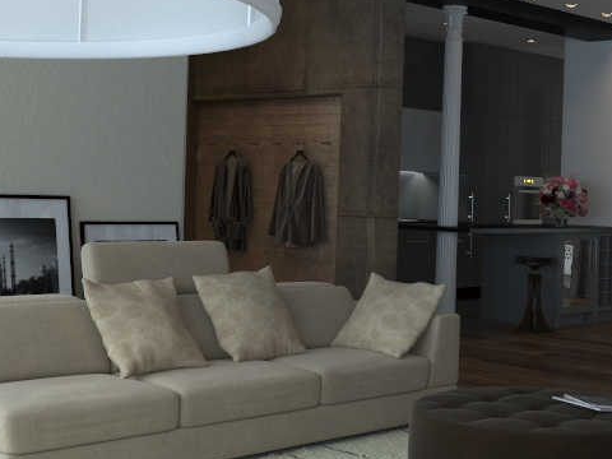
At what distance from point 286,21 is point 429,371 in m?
4.41

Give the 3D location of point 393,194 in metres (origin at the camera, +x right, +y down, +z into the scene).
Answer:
(0.68, -0.27, 8.81)

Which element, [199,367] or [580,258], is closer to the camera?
[199,367]

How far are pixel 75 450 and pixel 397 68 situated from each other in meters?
5.00

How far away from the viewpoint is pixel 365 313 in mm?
6031

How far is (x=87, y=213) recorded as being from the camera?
7024mm

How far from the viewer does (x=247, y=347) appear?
5.53 metres

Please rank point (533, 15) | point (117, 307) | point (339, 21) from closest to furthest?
point (117, 307) → point (339, 21) → point (533, 15)

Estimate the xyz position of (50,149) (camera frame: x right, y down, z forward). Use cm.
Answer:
(-149, -47, 684)

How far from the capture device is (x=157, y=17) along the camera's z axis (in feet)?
3.81

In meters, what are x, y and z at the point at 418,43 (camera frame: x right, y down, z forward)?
(1.29, -2.13, 12.86)

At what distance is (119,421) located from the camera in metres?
4.61

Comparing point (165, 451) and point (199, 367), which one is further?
point (199, 367)

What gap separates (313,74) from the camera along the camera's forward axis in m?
9.19

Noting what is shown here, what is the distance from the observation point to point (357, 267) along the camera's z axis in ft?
28.9

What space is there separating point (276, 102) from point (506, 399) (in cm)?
533

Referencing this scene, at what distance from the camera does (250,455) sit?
5212 mm

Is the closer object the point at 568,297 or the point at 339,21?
the point at 339,21

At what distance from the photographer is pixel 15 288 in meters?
6.63

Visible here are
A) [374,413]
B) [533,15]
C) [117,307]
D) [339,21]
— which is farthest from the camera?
[533,15]

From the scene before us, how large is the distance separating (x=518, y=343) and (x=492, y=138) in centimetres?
440

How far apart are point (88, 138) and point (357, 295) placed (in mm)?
2705

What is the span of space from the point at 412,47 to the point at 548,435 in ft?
29.9
